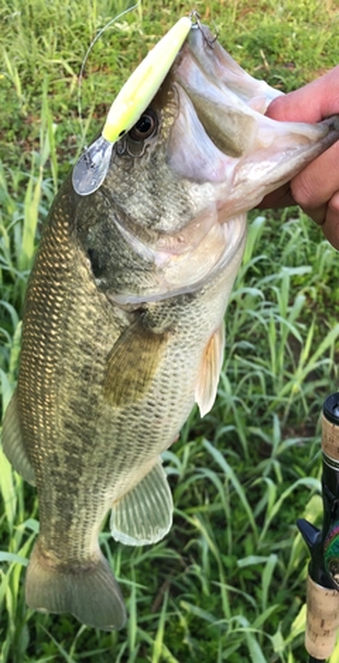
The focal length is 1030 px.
[request] Range to the fishing lure at pixel (129, 106)? No need to be exact.
[reply] 53cm.
[request] Please tell me the depth of the surface at (264, 143) as seen from the camera. No need to be exact.
[reply] 56cm.
[request] From the viewpoint of this shot, is the surface at (334, 531) under 40cm away?
[reply] Nope.
[request] Could you estimate how far the surface at (137, 344) is from the camera? No need to be exact.
[reply] 62cm.
[request] From the viewpoint of this shot, is the surface at (192, 122) under 23cm away?
[reply] Nope.
[request] Can you estimate how far the fishing lure at pixel (129, 106) is from the surface at (334, 531)? No need to be exact.
[reply] 29cm.
